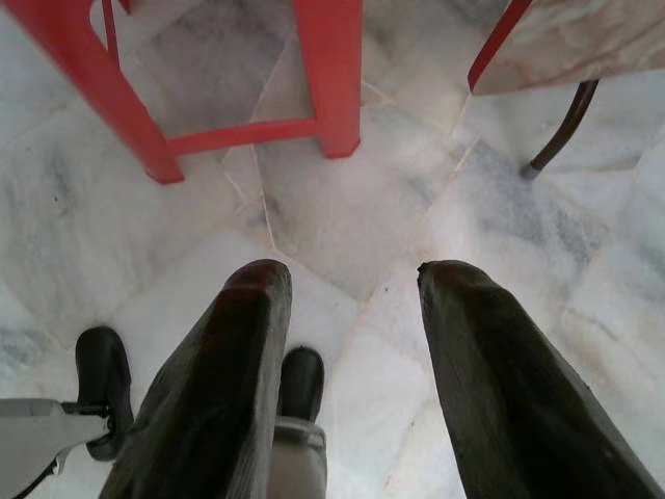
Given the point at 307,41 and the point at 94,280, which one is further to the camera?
the point at 94,280

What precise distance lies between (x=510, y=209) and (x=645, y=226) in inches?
9.19

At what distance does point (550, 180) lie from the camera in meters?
0.69

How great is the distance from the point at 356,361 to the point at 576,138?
1.713ft

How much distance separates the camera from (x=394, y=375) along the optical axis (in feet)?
2.15

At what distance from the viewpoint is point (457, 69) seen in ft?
2.29

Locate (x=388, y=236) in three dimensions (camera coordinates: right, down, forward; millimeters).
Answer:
(95, -14, 677)

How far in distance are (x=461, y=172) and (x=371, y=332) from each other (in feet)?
0.99

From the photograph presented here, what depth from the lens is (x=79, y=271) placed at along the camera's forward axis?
2.165 ft

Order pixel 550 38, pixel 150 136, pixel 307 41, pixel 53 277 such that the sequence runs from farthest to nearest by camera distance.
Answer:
1. pixel 53 277
2. pixel 150 136
3. pixel 307 41
4. pixel 550 38

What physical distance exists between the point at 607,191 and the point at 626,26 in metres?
0.44

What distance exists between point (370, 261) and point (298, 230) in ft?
0.41

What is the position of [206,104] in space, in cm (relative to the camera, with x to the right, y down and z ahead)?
(-20.0, -22.9, 68.2)

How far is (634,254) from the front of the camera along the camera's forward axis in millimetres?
690

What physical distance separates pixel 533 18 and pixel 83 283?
2.239 feet

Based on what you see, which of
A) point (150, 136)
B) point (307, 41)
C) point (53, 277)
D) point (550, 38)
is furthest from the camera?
point (53, 277)

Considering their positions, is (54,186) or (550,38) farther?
(54,186)

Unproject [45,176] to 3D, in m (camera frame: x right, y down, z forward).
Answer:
(-0.454, -0.110, 0.668)

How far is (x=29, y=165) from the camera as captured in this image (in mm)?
669

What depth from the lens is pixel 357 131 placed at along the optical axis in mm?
623

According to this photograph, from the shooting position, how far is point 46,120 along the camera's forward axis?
67.2 cm

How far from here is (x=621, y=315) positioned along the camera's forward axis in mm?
683

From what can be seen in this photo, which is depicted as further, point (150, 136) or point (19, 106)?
point (19, 106)
